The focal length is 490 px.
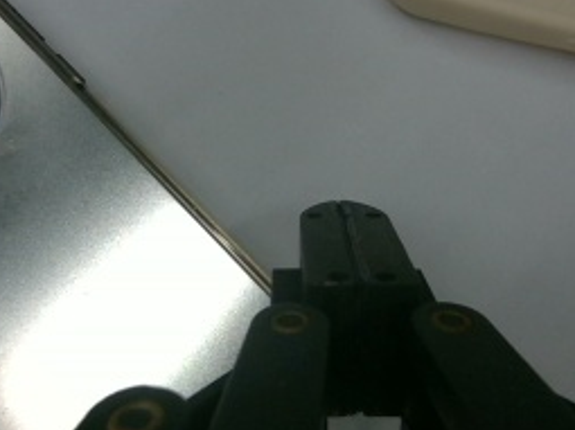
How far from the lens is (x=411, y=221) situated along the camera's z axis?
0.385ft

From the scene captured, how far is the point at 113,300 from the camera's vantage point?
118 millimetres

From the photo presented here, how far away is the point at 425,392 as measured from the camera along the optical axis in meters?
0.066

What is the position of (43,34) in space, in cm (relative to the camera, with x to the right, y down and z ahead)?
(-6.9, -5.1, 13.9)

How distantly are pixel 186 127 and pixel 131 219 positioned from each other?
28mm

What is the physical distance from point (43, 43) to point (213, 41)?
0.159 feet

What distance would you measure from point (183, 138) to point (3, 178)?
0.049 m

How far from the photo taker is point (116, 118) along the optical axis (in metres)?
0.131

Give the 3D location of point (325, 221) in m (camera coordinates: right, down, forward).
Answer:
(0.008, 0.001, 0.095)

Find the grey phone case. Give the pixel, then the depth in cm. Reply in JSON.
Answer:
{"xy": [12, 266], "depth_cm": 12.2}

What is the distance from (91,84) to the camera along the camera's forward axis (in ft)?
0.440

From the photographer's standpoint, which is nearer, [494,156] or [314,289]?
[314,289]

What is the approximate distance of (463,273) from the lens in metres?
0.113

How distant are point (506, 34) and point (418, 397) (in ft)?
0.330

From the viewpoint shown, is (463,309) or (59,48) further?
(59,48)

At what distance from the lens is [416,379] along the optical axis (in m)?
0.069

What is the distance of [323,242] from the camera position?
87 millimetres

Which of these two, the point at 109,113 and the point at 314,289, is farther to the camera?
the point at 109,113
